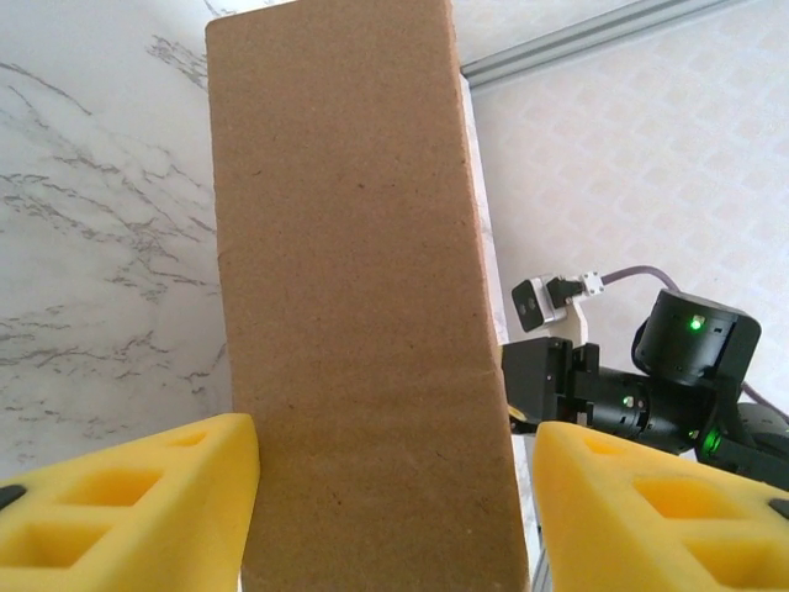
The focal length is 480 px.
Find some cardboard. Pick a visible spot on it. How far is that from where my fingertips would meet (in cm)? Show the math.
Where the fingertips would meet: at (397, 444), depth ~ 9.5 cm
Cardboard: at (367, 381), depth ~ 9.0 cm
Ahead = object depth - fingertip depth = 9.0 - 9.5 = -0.5 cm
Right of the fingertips ~ -0.6 cm
Down from the fingertips ~ -1.3 cm
Distance = sqrt(ahead**2 + right**2 + down**2) = sqrt((-0.5)**2 + (-0.6)**2 + (-1.3)**2) = 1.5 cm
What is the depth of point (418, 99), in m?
0.09
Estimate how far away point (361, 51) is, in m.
0.10
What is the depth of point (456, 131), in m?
0.09
